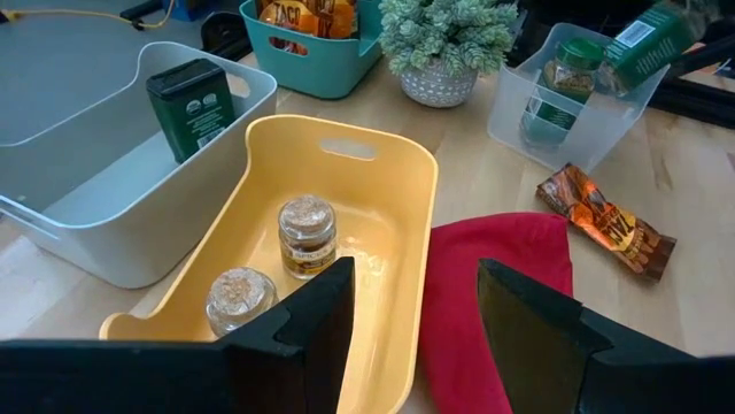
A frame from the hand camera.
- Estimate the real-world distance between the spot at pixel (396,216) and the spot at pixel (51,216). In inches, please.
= 10.9
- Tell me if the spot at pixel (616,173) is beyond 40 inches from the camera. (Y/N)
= N
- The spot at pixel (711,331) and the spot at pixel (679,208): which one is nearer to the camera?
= spot at pixel (711,331)
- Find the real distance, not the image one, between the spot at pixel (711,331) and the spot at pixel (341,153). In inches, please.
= 12.6
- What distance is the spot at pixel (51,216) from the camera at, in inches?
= 11.6
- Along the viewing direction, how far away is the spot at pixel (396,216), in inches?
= 12.4
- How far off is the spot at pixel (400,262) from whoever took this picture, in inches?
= 11.4
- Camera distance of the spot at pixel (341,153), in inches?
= 11.7
